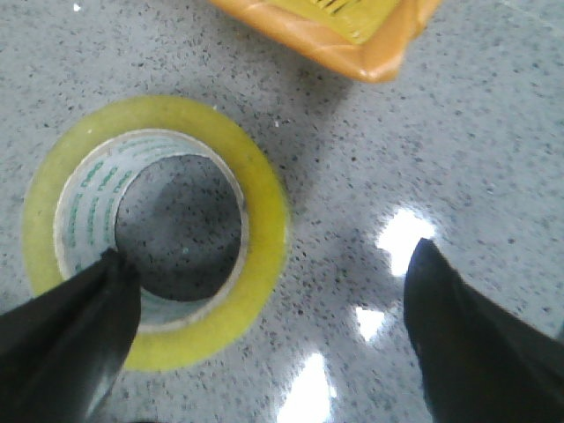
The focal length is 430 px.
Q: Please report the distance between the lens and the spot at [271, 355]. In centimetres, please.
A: 21.6 cm
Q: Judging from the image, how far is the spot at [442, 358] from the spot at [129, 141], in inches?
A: 5.8 in
